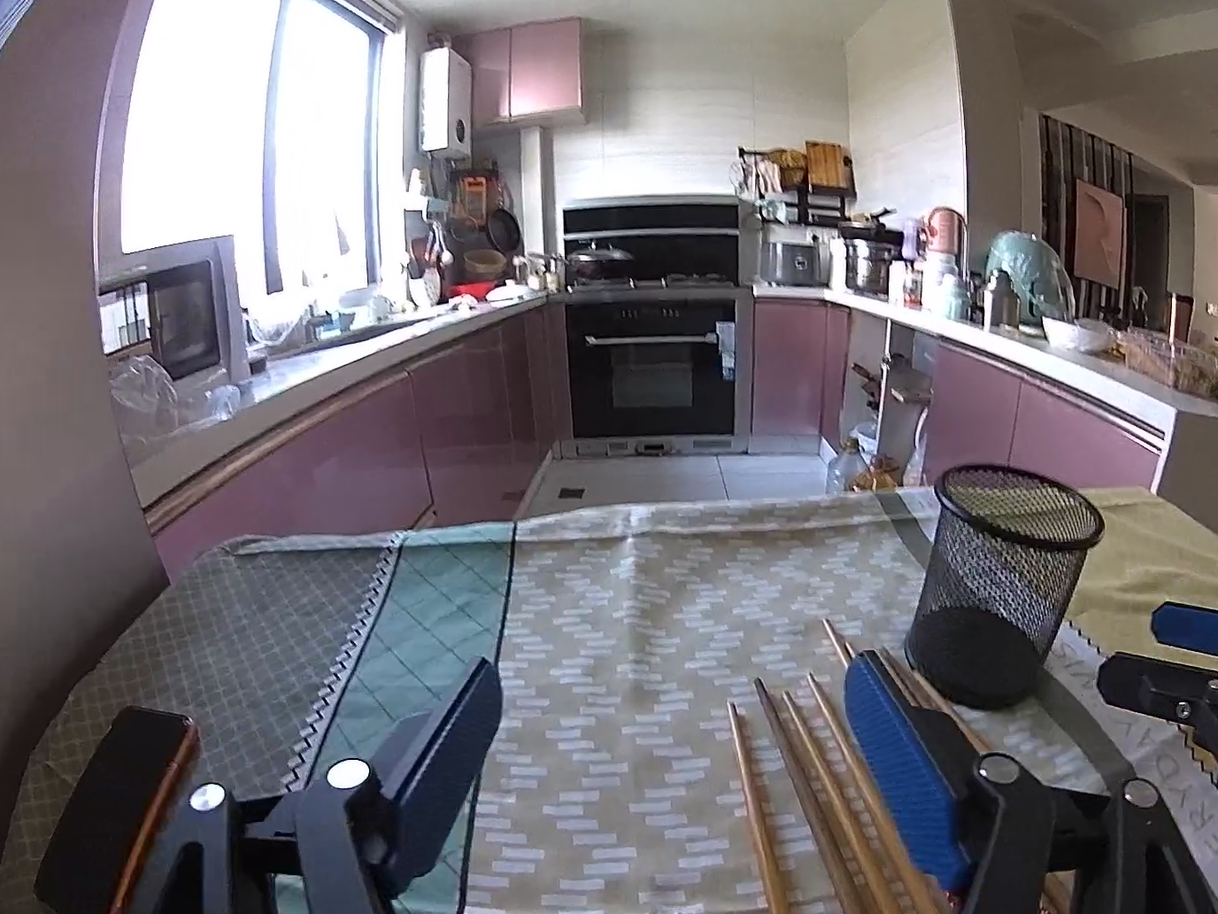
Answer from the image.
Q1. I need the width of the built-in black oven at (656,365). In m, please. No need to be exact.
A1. About 0.7 m, judging by the image.

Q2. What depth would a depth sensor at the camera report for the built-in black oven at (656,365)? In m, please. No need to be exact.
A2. Around 2.4 m.

